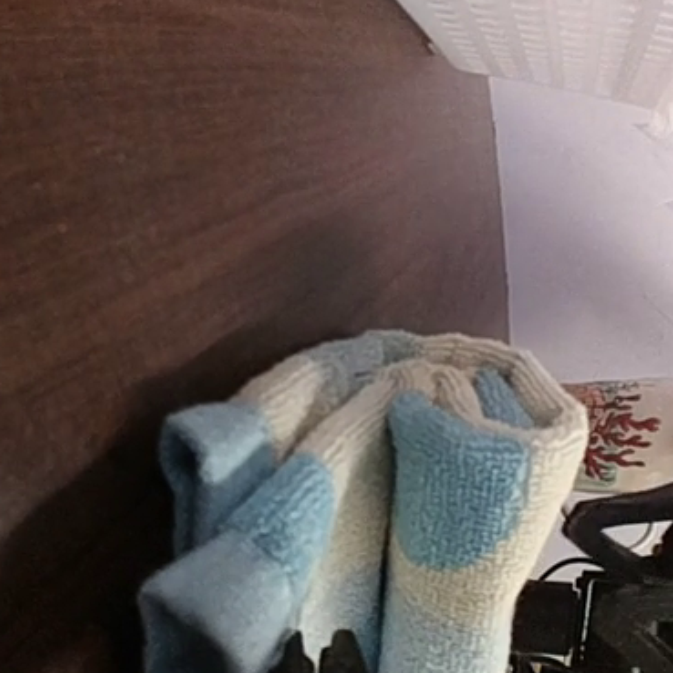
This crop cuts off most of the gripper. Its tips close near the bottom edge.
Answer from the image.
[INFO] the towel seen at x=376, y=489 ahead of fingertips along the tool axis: 1 in
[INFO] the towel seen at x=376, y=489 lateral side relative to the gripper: right
